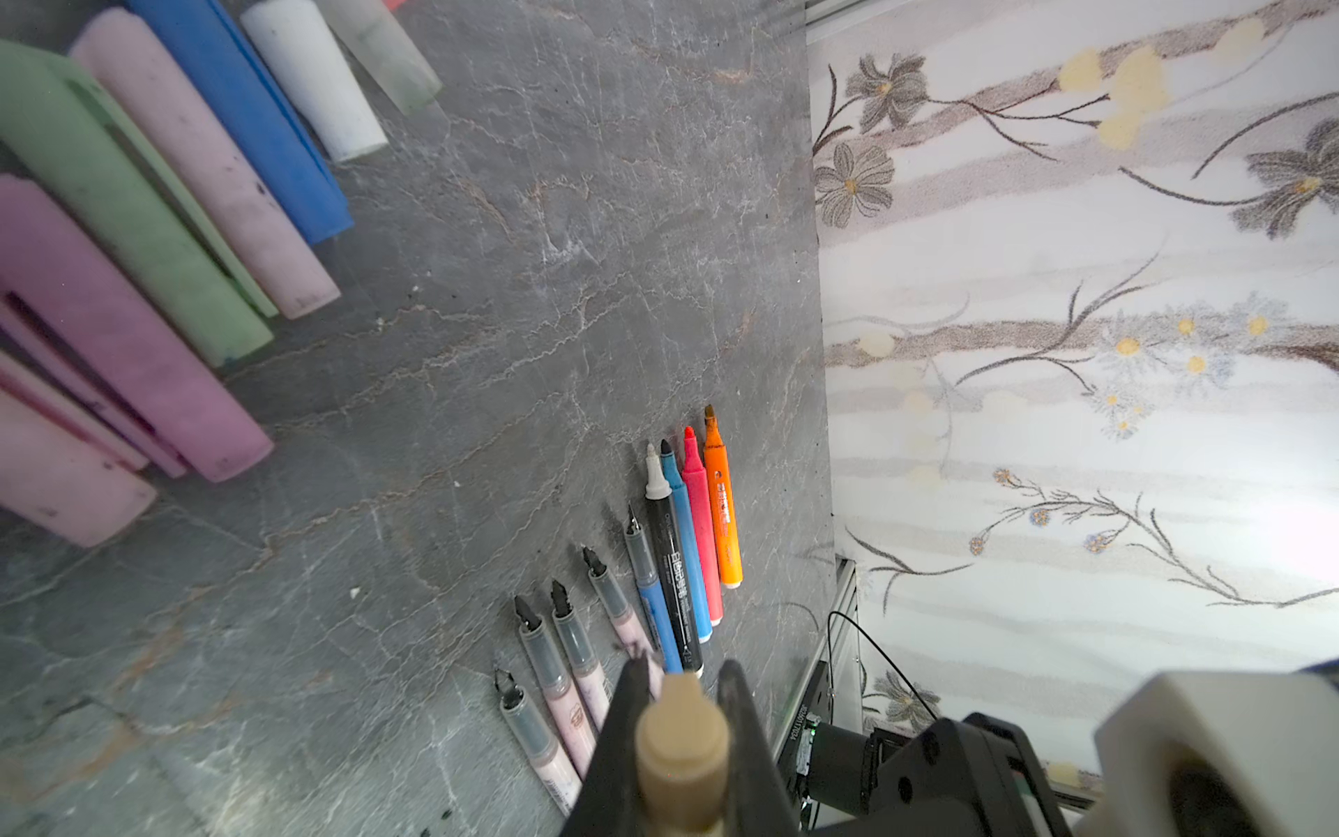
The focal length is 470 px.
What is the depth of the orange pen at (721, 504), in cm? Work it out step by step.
Real span ≈ 11.9 cm
Edge pixels: (709, 405), (732, 587)
Span in pixels = sqrt((732 - 709)^2 + (587 - 405)^2) = 183 px
Depth = focal length * real span / span in pixels = 470 * 11.9 / 183 = 30.6 cm
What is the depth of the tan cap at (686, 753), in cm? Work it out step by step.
Real span ≈ 1.2 cm
Edge pixels: (636, 753), (728, 753)
Span in pixels = 728 - 636 = 92 px
Depth = focal length * real span / span in pixels = 470 * 1.2 / 92 = 6.1 cm
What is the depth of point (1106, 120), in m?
0.50
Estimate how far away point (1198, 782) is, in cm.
7.2
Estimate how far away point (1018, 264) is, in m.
0.56
